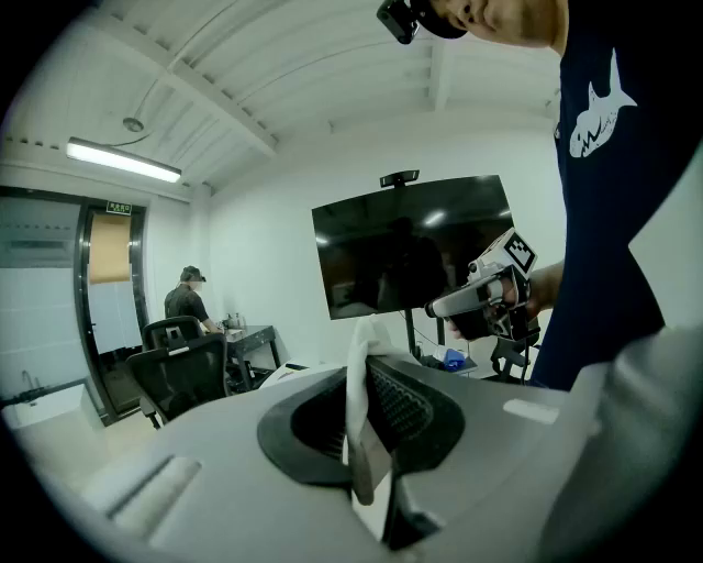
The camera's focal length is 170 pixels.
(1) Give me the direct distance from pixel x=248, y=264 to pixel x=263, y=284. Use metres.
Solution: 0.318 metres
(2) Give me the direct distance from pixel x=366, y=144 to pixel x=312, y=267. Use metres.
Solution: 1.316 metres
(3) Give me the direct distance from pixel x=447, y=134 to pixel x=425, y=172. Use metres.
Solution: 0.530 metres
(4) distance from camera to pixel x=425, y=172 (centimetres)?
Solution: 125.2 centimetres
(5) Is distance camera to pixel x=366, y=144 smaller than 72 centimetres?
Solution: No
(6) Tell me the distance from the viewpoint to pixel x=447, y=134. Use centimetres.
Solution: 117.3 centimetres
